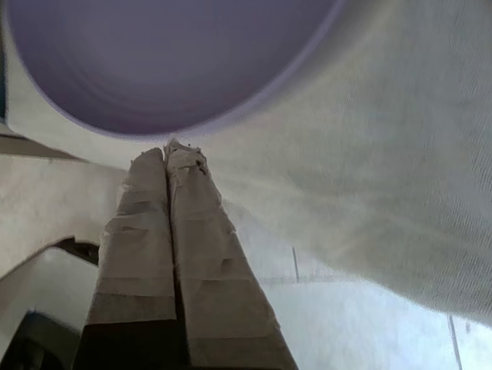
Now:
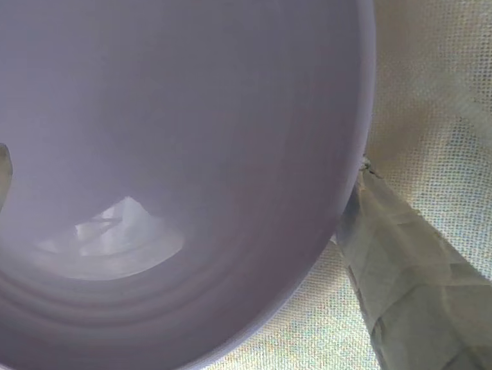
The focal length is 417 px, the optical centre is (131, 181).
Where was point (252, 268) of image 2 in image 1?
[266, 80]
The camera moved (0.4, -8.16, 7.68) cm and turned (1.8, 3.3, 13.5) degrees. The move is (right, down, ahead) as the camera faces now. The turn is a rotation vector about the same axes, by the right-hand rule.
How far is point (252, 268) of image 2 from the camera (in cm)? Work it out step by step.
In image 1: (266, 80)
Lens distortion: small
Without the rotation = (266, 80) rotated by (-1.8, -3.3, -13.5) degrees = (214, 70)
Parallax in y = 70 - 268 = -198 px
Pixels from centre = 70 - 181 = -111 px
Depth = (focal length * move down - pixels from centre * move ahead) / parallax = (417 * (-8.16) - (-111) * 7.68) / (-198) = (-3402.72 - (-852.48)) / (-198) = -2550.24 / (-198) = 12.9 cm
